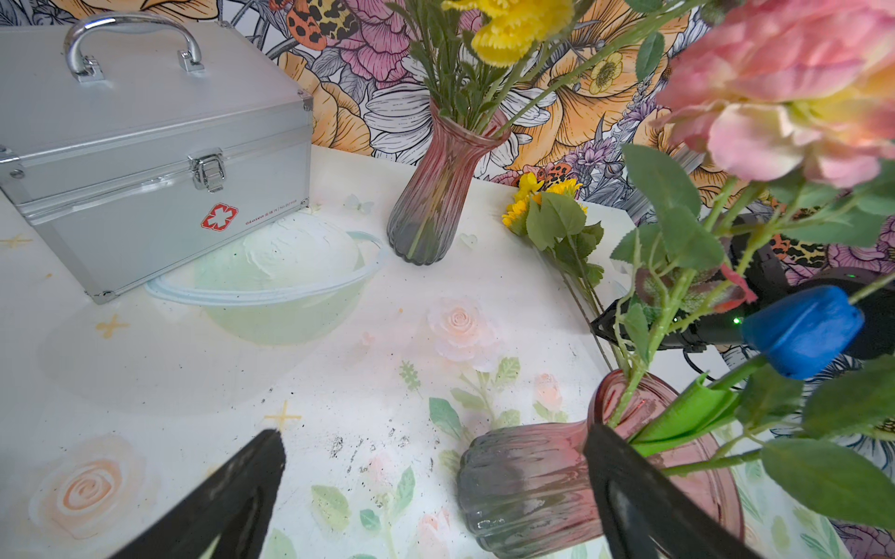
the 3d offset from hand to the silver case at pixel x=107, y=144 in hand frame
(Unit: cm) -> Left by 24.7 cm / up by 6.1 cm / forward by 18.6 cm
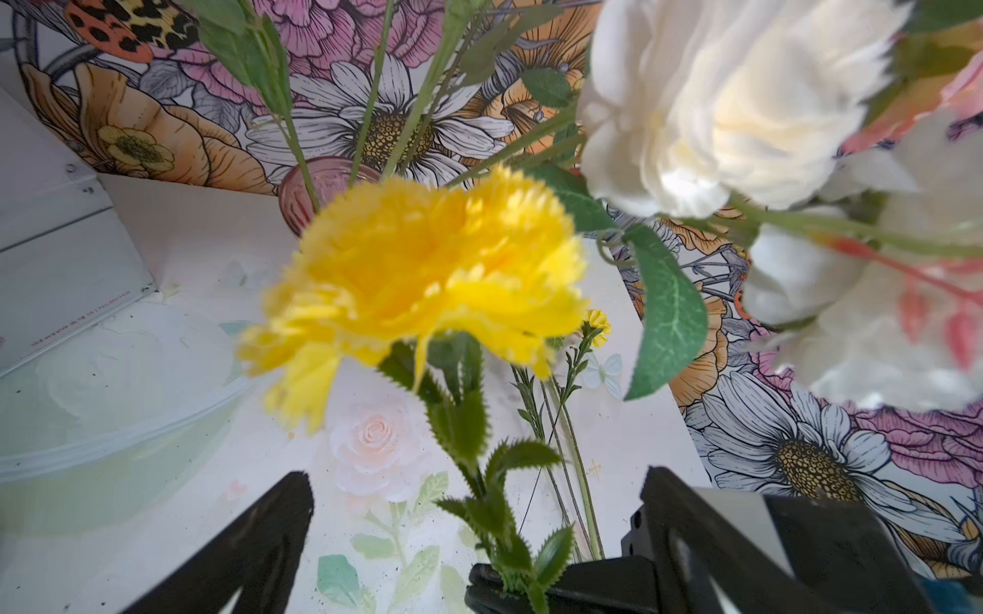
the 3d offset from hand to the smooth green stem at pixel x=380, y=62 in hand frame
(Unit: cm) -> Left by 10.7 cm / up by 13.1 cm / forward by 37.2 cm
